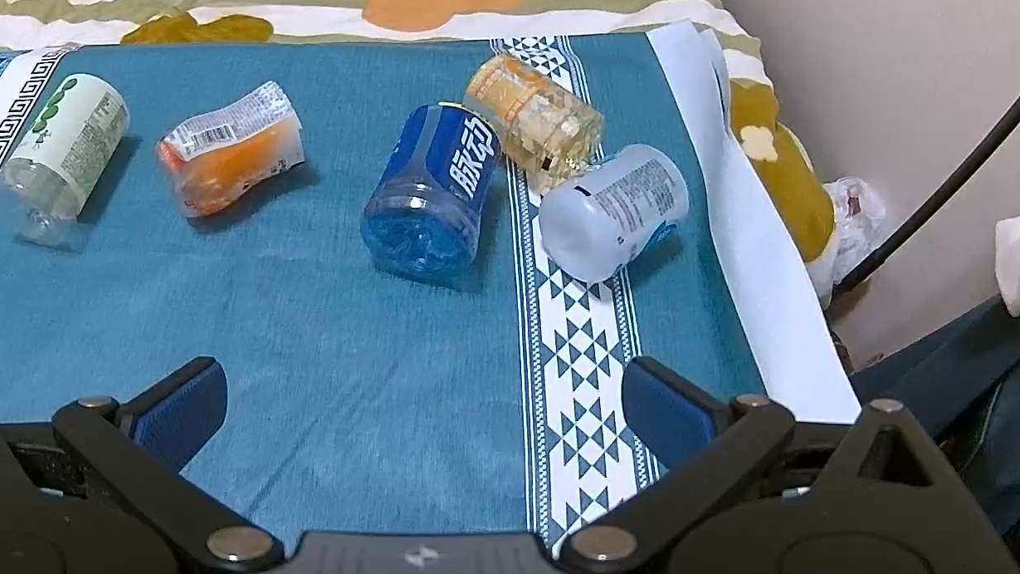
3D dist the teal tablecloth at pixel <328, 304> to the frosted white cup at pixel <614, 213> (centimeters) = 17
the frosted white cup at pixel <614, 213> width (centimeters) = 6
